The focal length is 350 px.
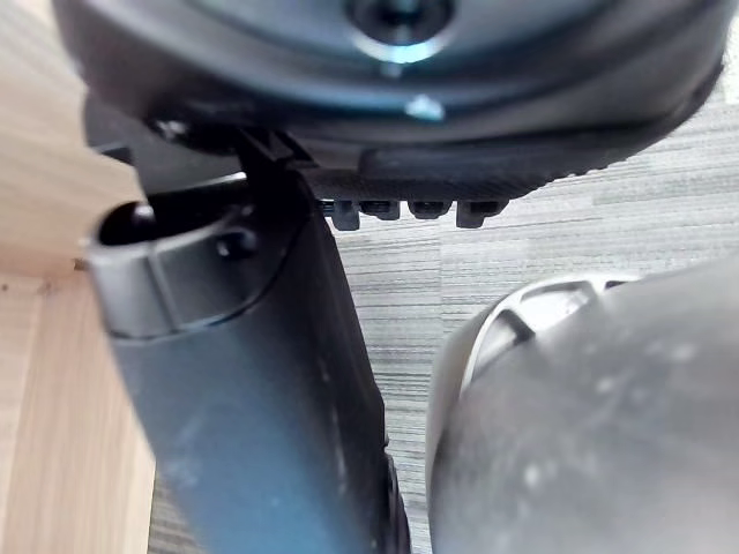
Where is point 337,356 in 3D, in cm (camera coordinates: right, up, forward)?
(-0.7, -1.3, 6.2)

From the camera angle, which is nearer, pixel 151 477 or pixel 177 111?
pixel 177 111

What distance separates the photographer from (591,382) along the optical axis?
0.085 meters

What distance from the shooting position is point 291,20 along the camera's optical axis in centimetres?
3.8

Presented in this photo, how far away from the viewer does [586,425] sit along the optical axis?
76 millimetres

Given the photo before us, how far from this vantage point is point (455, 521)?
7.6 cm

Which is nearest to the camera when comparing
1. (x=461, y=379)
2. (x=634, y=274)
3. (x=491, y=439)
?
(x=491, y=439)

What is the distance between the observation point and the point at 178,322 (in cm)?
4.6

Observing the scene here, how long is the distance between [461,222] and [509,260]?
1.600 ft

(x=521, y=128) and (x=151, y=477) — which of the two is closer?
(x=521, y=128)

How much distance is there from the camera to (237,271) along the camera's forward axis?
45 millimetres

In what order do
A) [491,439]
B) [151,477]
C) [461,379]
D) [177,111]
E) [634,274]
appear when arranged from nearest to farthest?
[177,111] < [491,439] < [461,379] < [634,274] < [151,477]

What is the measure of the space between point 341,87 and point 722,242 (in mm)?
646

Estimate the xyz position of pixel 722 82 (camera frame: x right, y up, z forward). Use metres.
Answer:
(0.523, 0.308, 0.504)

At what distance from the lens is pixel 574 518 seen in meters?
0.062

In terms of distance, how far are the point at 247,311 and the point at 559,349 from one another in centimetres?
9.3

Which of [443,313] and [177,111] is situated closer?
[177,111]

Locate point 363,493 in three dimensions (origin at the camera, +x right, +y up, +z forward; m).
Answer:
(-0.002, -0.040, 0.067)

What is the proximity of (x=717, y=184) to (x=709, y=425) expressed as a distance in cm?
62.3

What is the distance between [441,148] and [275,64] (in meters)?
0.031

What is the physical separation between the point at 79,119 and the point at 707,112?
31.65 inches

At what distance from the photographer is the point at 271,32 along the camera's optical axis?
4.0 centimetres

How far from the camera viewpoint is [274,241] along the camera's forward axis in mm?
49
